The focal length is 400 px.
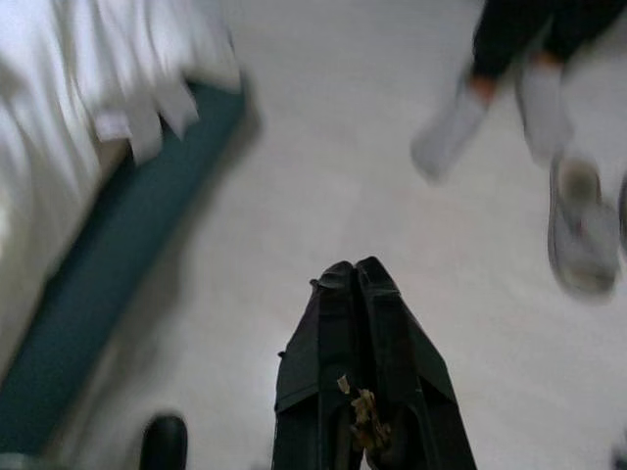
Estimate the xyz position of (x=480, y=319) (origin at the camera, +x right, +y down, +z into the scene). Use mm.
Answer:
(287, 156, 684)

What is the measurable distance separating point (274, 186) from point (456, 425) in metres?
0.78

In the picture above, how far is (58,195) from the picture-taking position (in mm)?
378

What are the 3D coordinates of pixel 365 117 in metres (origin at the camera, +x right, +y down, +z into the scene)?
(0.114, -0.245, 0.869)

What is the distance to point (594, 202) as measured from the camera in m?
0.71

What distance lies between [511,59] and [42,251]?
2.605 ft

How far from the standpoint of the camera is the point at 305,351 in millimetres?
73

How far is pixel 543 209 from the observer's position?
0.77 m

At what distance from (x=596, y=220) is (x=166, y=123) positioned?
28.48 inches

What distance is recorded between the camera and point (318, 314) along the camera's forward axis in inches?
3.09

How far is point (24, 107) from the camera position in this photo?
1.087 ft

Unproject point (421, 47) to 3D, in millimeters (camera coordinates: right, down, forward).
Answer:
(250, -422, 921)

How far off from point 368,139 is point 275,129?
20.3 centimetres

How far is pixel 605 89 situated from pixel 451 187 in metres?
0.43

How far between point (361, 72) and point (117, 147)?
615 mm

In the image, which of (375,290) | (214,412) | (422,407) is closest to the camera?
(422,407)

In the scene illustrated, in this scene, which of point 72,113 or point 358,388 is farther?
point 72,113

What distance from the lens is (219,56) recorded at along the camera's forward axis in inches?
21.64

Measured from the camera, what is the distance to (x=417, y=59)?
91.1 centimetres

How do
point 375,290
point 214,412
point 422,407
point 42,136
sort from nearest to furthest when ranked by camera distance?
point 422,407 → point 375,290 → point 42,136 → point 214,412

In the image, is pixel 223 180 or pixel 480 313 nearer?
pixel 480 313

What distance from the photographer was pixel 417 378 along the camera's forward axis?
0.07 metres

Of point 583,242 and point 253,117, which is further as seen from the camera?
point 253,117
